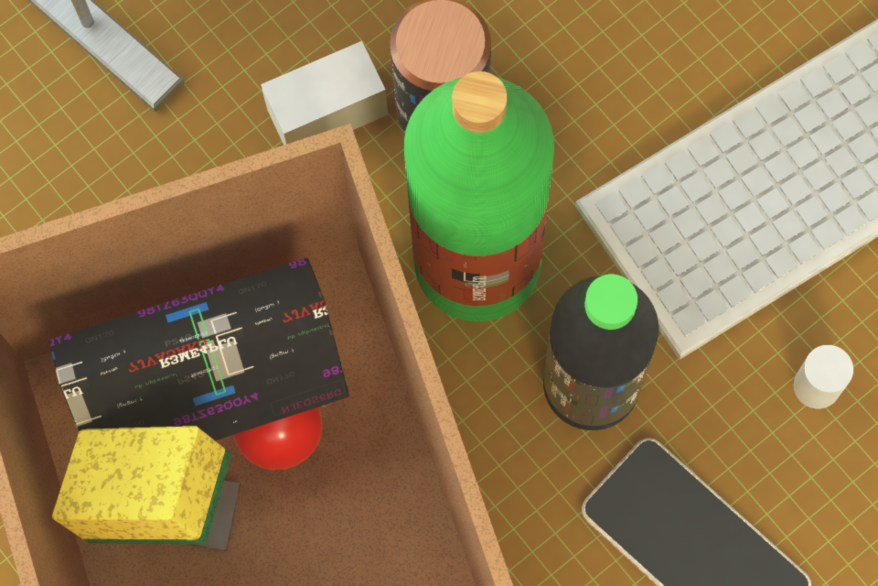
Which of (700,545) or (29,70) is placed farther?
(29,70)

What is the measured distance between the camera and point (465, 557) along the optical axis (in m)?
1.40

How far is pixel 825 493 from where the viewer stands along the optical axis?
141.1cm

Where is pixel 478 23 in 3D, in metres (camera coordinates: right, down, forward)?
(0.026, -0.175, 1.376)

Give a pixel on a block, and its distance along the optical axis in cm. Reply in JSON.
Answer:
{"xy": [326, 95], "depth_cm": 144.2}

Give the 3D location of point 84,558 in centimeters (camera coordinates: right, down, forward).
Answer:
(-23.6, 17.6, 140.4)

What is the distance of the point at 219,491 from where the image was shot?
126.7 centimetres

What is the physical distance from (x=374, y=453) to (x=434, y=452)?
81 millimetres

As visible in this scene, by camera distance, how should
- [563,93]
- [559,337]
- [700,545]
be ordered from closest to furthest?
[559,337] → [700,545] → [563,93]

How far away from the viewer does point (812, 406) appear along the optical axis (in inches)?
55.99

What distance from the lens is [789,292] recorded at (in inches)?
57.07

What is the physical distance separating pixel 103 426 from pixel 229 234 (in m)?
0.14

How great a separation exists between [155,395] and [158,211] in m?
0.12

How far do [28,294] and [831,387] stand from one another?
52.0 centimetres

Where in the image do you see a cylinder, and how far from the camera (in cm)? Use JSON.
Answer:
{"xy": [823, 376], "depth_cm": 138.3}

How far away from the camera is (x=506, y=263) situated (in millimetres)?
1325

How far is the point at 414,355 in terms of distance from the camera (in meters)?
1.22

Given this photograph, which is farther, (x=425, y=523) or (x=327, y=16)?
(x=327, y=16)

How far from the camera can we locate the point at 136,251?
4.298ft
